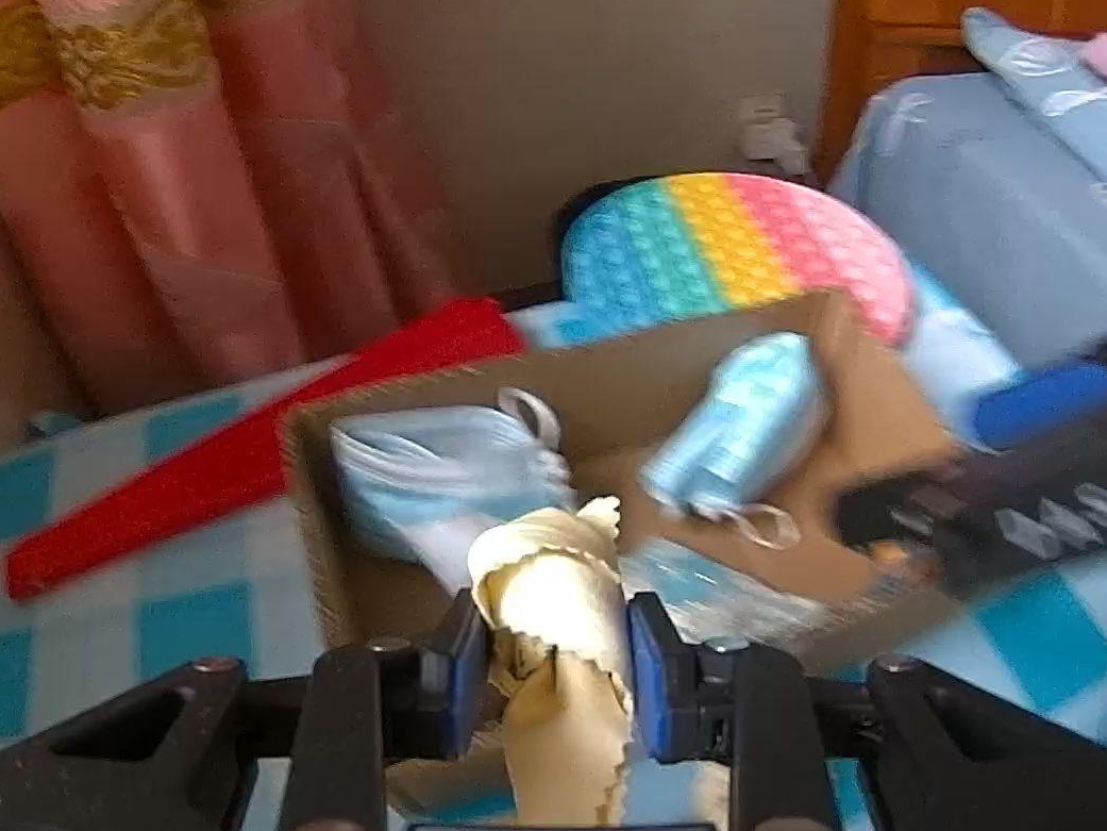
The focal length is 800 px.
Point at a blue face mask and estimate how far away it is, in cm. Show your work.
Pixel: (760, 414)
Edges: (714, 520), (780, 332)
Size in pixels = √((780 - 714)² + (520 - 332)²) = 199 px
True size ≈ 7.8 cm
Distance = focal length · true size / size in pixels = 800 · 7.8 / 199 = 31.4 cm
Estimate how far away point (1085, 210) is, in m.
0.706
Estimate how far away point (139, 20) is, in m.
0.297
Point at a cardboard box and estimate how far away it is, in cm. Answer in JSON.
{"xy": [619, 395], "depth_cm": 31.8}
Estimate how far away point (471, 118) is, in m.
1.024
